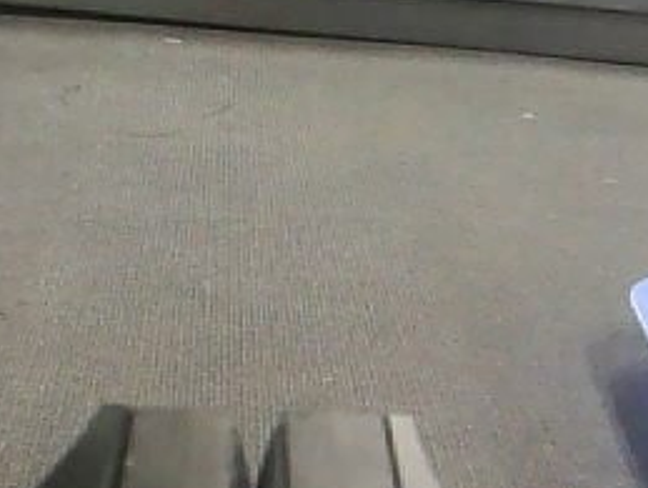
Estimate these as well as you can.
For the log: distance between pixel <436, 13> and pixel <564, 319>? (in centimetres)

Just about 45.7 centimetres.

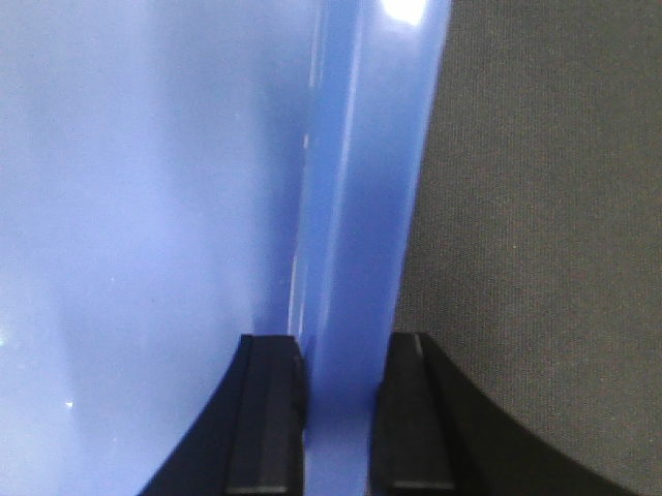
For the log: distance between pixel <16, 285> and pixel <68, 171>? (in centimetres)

Just about 3.3 centimetres.

